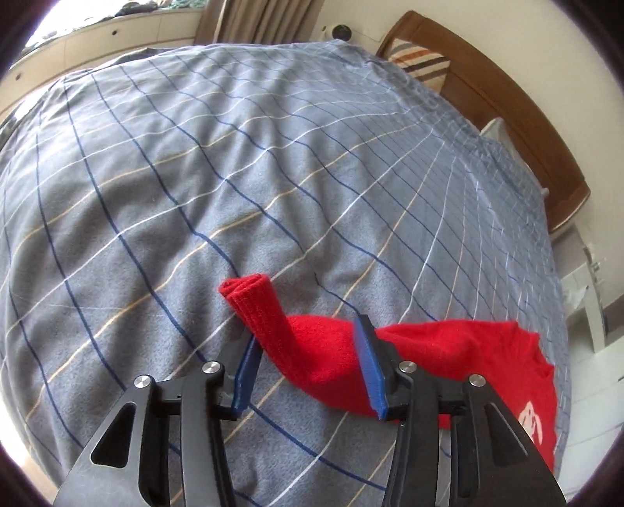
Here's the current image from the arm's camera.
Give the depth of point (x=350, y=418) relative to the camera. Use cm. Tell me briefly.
Point (x=350, y=418) has a depth from the camera of 13.0 centimetres.
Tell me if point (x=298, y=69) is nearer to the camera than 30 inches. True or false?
True
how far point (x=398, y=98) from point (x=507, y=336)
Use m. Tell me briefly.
The distance of point (x=398, y=98) from point (x=507, y=336) is about 0.734 metres.
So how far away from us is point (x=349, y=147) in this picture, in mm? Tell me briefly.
The range from the camera to point (x=349, y=147) is 274 millimetres.
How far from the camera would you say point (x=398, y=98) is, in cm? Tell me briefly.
Point (x=398, y=98) is at a depth of 61.2 centimetres.
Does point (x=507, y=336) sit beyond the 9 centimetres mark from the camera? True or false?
True
